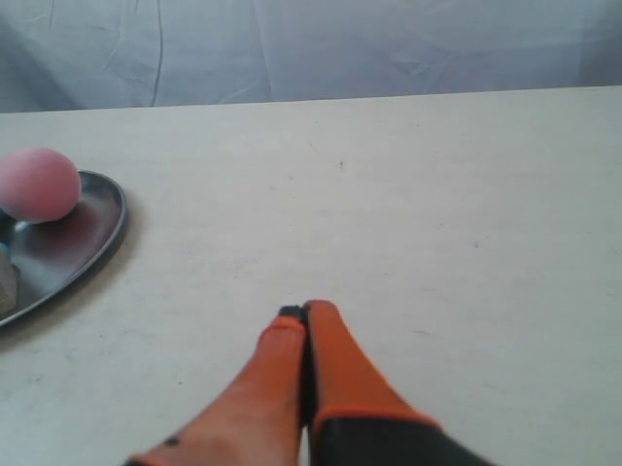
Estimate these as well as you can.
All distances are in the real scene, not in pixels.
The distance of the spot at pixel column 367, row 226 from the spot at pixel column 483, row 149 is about 17.1 centimeters.
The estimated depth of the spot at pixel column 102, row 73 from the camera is 82.6 centimeters.
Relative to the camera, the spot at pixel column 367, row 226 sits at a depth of 42.0 centimeters.
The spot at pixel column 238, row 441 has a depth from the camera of 6.3 centimeters.
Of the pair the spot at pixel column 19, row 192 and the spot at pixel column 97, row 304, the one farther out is the spot at pixel column 19, row 192.
